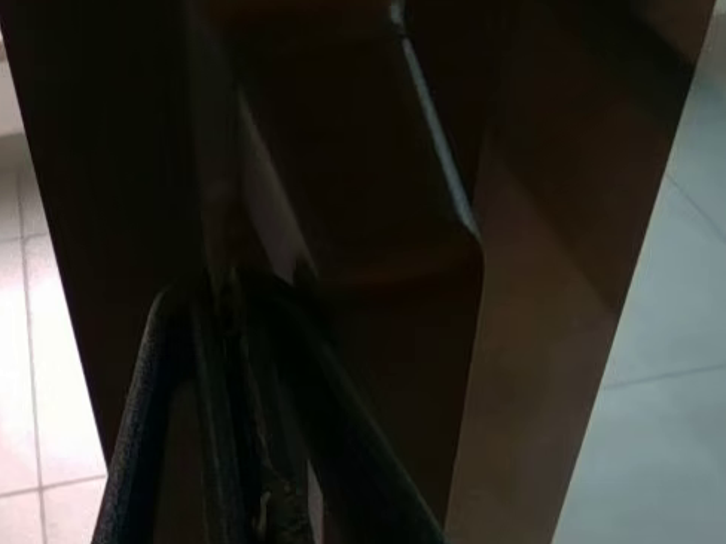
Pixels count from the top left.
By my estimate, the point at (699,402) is 5.0 ft from the camera.
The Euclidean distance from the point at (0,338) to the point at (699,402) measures 3.4 ft.
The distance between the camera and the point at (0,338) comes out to 4.5 ft.
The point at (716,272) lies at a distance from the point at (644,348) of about 0.7 ft.
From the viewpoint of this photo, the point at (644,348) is 5.1 ft away.
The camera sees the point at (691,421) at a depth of 5.0 ft.
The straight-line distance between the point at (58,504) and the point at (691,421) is 3.0 ft.
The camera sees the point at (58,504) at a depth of 3.8 ft.
